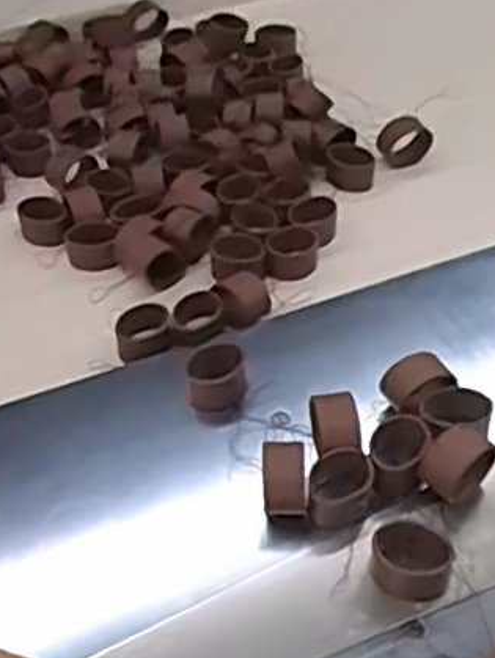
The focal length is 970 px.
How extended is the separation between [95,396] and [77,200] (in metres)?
0.147

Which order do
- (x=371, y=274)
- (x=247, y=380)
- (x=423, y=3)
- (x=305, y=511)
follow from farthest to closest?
(x=423, y=3) > (x=371, y=274) > (x=247, y=380) > (x=305, y=511)

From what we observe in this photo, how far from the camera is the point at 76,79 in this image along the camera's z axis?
67.1 cm

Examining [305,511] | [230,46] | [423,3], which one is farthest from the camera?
[423,3]

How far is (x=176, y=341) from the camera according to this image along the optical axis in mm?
493

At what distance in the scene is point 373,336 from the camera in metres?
0.495

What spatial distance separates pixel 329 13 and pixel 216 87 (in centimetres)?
25.3

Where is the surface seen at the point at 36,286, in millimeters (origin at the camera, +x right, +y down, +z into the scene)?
(-119, -24, 546)

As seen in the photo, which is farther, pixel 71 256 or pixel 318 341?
pixel 71 256

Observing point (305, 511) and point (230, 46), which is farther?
point (230, 46)

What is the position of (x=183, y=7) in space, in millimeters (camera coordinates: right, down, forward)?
(-51, -250, 767)

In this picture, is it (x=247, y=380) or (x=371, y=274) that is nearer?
(x=247, y=380)

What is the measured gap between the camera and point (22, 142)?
0.623 meters

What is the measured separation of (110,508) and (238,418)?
7.5 cm

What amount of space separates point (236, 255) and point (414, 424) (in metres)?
0.158

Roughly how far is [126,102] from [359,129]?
153 millimetres

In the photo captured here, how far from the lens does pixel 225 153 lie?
1.996 ft

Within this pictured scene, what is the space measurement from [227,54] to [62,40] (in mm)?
120

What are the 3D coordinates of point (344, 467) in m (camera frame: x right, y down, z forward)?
(0.042, 0.060, 0.417)

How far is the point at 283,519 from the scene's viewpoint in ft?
1.327

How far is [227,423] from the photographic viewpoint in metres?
0.454

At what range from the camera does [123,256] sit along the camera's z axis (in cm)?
54.8

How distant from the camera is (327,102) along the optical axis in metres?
0.629
